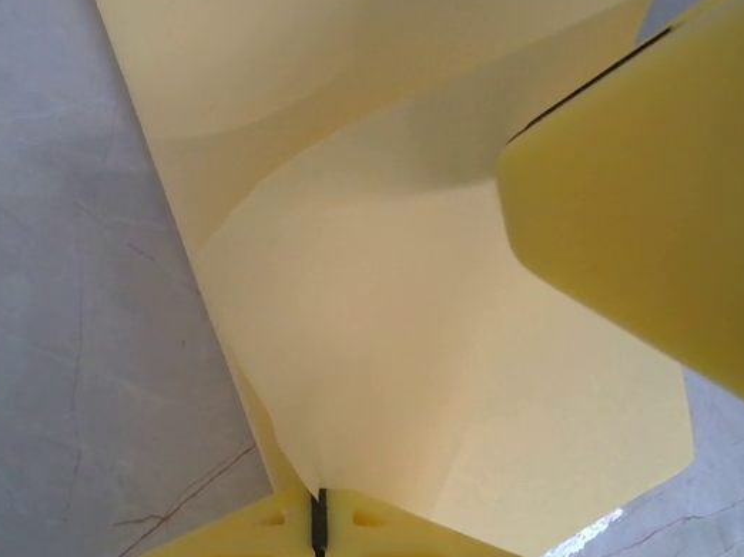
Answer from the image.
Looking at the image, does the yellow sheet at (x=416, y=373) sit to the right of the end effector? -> Yes
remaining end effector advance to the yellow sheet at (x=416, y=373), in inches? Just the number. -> 0.7
